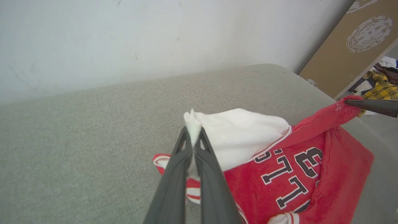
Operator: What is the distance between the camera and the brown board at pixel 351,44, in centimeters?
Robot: 71.9 cm
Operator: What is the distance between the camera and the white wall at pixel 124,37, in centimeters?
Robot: 38.6 cm
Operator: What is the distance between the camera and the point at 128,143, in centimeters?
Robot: 22.1 cm
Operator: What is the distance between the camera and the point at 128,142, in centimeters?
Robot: 22.3 cm
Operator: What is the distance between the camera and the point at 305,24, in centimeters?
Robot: 72.3 cm
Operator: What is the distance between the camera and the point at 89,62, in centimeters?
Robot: 38.8 cm
